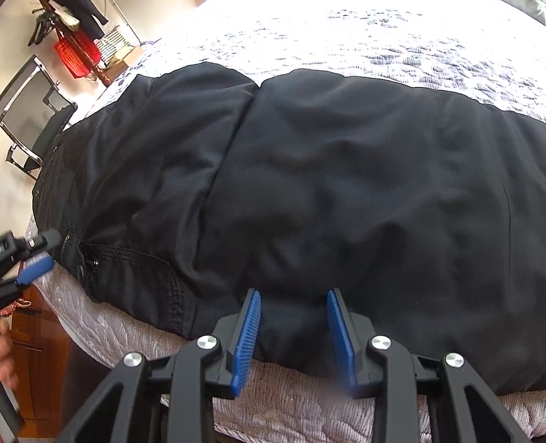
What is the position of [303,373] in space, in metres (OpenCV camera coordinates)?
(0.014, 0.078, 0.110)

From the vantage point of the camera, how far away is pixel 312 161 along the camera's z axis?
0.134m

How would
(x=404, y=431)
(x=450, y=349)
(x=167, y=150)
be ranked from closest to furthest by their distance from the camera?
(x=404, y=431)
(x=450, y=349)
(x=167, y=150)

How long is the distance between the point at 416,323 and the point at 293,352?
0.062 meters

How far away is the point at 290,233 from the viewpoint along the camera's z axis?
12.6cm

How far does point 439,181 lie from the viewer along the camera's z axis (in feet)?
0.368

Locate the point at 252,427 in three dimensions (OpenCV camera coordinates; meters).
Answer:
(-0.015, 0.121, 0.111)

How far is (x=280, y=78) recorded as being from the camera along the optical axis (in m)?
0.170

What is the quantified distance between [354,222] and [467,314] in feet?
0.250

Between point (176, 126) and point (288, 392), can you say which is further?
point (176, 126)

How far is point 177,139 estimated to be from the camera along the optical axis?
16.1 centimetres

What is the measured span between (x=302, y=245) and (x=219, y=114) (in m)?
0.107

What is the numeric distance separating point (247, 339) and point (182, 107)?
16.6cm

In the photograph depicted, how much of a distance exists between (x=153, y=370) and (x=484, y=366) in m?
0.149

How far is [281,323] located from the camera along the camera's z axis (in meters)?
0.116

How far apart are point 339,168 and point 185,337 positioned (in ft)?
0.433

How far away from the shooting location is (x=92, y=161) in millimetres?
193

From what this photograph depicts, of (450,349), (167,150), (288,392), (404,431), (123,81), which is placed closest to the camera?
(404,431)

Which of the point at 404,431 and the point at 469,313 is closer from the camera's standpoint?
the point at 404,431

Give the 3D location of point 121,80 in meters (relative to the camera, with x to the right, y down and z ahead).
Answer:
(-0.398, -0.368, 0.482)

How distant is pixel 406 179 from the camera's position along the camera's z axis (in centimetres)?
11.9

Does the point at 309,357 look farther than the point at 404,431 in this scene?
Yes

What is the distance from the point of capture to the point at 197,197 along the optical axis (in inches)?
5.65
